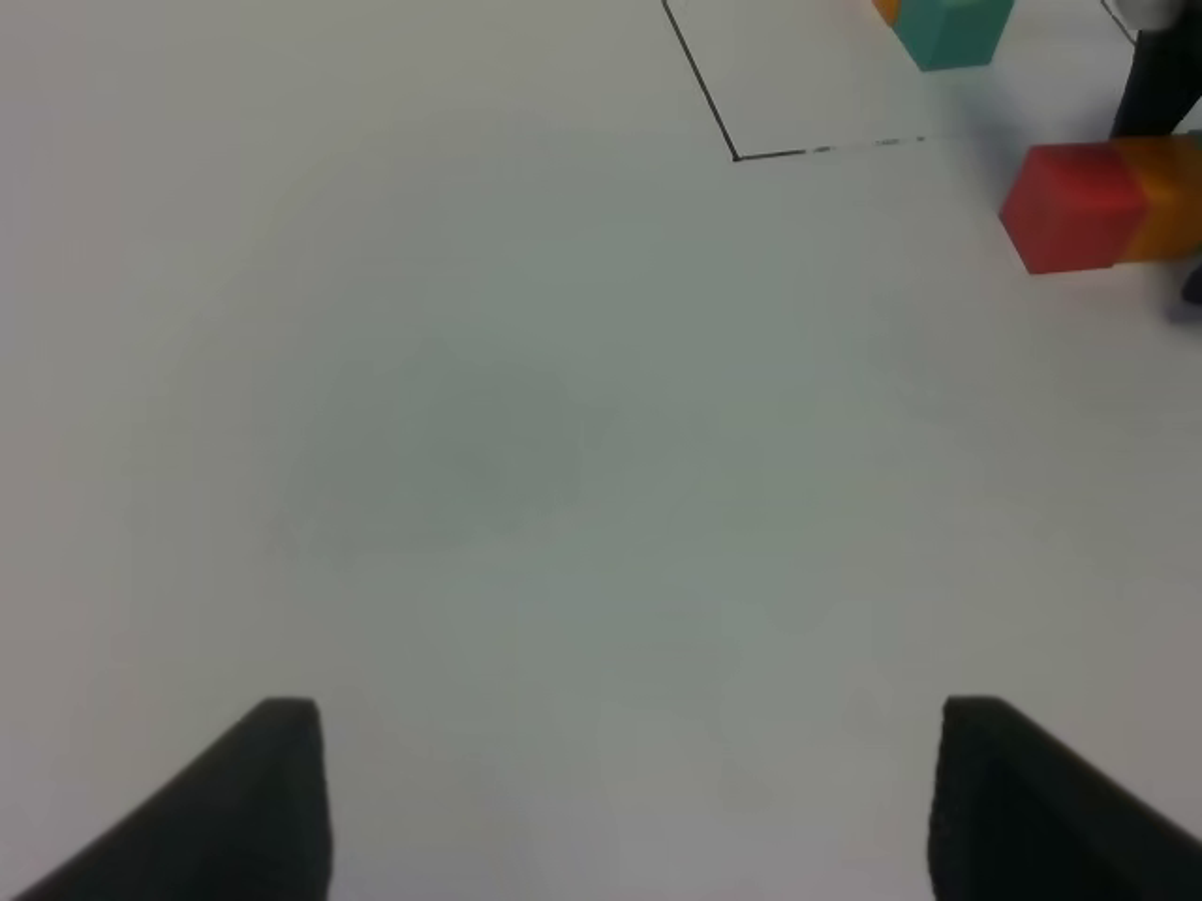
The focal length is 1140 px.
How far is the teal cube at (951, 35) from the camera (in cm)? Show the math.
Physical size ≈ 5.0 cm
Edges: (898, 35), (1001, 35)
Size in the image = 1001 - 898 = 103 px
Depth = focal length * physical size / size in the image = 1140 * 5.0 / 103 = 55.3 cm
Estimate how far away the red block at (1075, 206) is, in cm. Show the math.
Physical size ≈ 6.1 cm
Edges: (1001, 212), (1147, 201)
Size in the image = sqrt((1147 - 1001)^2 + (212 - 201)^2) = 146 px
Depth = focal length * physical size / size in the image = 1140 * 6.1 / 146 = 47.6 cm
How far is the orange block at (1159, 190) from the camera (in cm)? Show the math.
Physical size ≈ 5.1 cm
Edges: (1157, 137), (1163, 257)
Size in the image = sqrt((1163 - 1157)^2 + (257 - 137)^2) = 120 px
Depth = focal length * physical size / size in the image = 1140 * 5.1 / 120 = 48.5 cm
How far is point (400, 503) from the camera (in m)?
0.41
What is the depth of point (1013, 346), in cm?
46.9
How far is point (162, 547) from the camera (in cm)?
38.8
